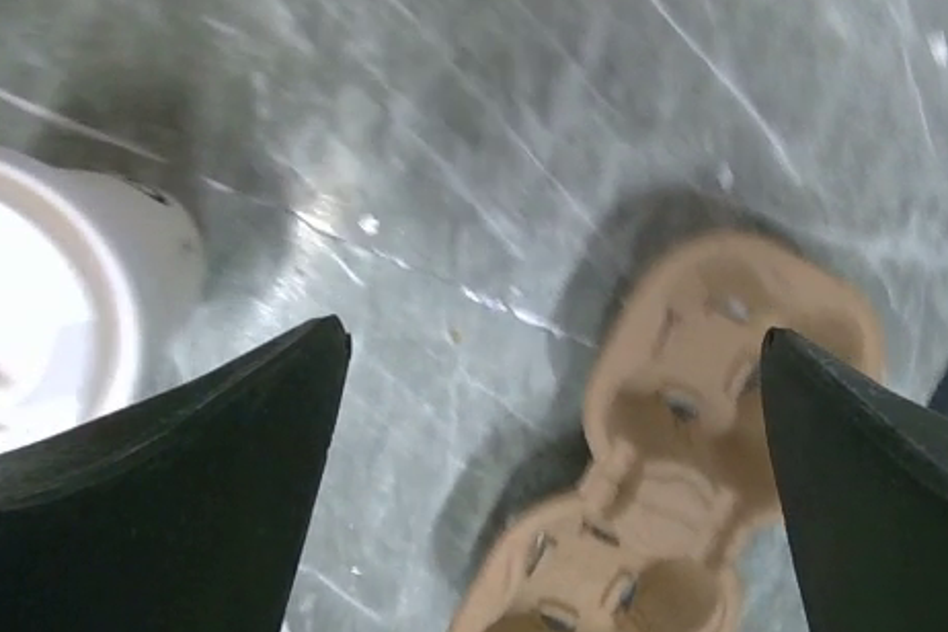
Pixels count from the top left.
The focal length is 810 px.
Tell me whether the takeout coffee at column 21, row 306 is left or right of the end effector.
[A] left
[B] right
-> [A]
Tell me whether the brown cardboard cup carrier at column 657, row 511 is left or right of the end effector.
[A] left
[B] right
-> [B]
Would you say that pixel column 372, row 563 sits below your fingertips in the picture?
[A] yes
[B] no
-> [A]
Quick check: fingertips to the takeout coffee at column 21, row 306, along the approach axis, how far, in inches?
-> 0.9 in
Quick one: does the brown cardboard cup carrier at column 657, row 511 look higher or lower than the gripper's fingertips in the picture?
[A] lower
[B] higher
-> [A]
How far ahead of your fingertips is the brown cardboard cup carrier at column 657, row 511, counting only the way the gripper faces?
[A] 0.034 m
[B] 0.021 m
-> [A]
